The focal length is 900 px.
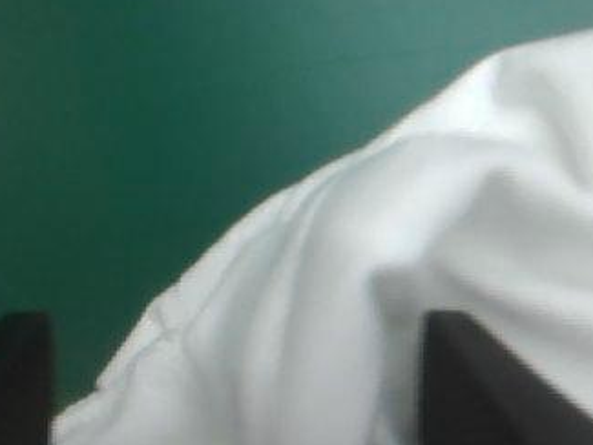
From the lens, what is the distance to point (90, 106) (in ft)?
0.538

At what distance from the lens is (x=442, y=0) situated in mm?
153

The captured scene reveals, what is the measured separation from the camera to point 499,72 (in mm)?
146

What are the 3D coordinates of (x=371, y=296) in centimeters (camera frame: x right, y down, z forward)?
(1.1, 1.1, 13.5)

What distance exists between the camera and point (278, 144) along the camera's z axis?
0.158 meters

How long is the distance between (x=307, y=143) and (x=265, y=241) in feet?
0.069

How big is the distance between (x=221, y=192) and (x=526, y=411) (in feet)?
0.259

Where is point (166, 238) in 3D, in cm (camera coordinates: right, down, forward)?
(-2.3, 0.3, 16.1)

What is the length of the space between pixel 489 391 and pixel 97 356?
0.086 metres

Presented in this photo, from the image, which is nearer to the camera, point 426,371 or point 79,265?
point 426,371

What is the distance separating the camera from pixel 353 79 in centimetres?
15.6

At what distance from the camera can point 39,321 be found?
110 millimetres

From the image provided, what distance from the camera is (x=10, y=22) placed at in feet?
0.548

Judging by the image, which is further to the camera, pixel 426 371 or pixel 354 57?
pixel 354 57

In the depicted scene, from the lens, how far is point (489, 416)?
0.094 metres

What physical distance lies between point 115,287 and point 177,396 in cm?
2.9

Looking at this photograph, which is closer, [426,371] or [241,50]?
[426,371]

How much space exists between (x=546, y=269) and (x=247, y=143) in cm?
5.5

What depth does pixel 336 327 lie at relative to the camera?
5.27 inches

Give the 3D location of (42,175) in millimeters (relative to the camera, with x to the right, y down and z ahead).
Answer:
(-47, -9, 165)
